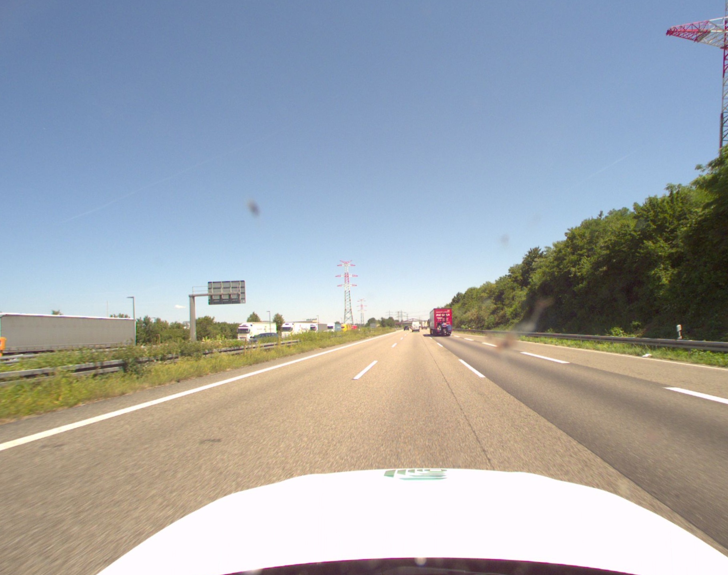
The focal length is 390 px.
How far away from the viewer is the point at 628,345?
1772cm

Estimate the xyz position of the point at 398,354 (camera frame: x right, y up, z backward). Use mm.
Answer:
(1995, -3627, -20875)

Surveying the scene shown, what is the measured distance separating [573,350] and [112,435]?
1978 centimetres

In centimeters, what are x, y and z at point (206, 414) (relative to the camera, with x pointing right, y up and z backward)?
(-279, -230, -725)

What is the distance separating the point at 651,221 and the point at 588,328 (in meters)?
9.35

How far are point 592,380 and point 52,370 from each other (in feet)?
42.5

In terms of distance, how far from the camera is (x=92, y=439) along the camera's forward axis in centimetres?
582

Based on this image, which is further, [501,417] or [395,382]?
[395,382]

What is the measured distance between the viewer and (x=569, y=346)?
73.5 ft

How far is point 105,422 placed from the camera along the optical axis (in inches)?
275

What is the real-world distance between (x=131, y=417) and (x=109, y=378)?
5.03m

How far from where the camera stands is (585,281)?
32500mm

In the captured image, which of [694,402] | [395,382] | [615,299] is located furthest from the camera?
[615,299]

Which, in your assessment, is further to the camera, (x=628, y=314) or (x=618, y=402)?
(x=628, y=314)

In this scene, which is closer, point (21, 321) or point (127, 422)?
point (127, 422)

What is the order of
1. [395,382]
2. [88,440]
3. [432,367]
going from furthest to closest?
[432,367] > [395,382] > [88,440]

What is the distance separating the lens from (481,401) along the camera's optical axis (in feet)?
23.9

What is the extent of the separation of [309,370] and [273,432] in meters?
8.70

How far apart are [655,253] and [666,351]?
11.6 m

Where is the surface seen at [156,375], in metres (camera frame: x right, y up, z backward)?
(-5.83, -2.53, -11.72)

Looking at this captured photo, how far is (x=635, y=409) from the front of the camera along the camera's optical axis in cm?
601

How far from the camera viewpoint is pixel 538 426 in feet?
17.4

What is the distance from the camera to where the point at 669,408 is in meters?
5.90
